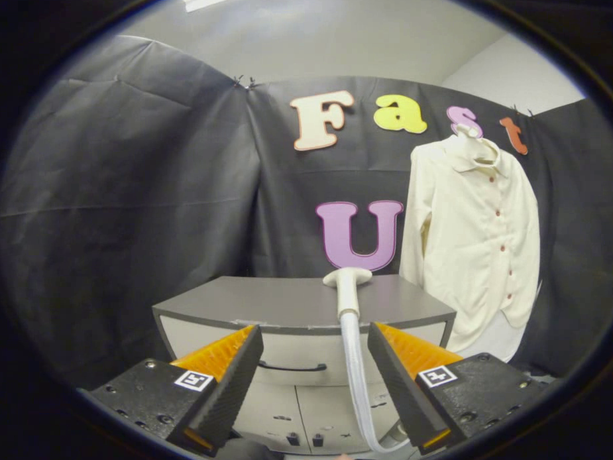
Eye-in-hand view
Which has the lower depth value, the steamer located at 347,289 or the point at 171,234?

steamer located at 347,289

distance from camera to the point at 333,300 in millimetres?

393

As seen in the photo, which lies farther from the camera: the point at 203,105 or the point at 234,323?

point at 203,105

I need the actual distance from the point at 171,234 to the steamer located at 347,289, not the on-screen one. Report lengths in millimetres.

482

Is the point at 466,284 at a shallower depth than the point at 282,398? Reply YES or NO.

NO

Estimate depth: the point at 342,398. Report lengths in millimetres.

282

